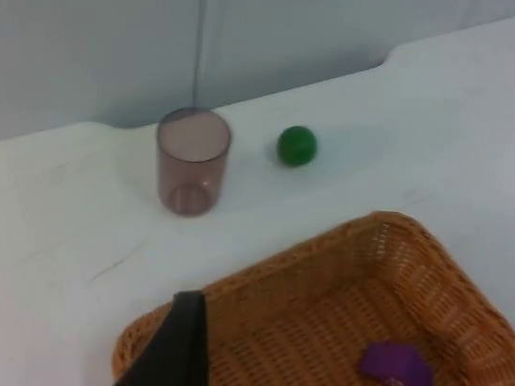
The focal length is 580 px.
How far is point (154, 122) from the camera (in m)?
0.741
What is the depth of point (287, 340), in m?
0.513
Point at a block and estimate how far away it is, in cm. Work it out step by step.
Position in the image: (396, 364)
Edges: (360, 363), (428, 363)
Size in the image = 428 - 360 = 68 px
True size ~ 5.5 cm
Depth = focal length * true size / size in the image = 580 * 5.5 / 68 = 46.9 cm
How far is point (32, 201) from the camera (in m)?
0.603
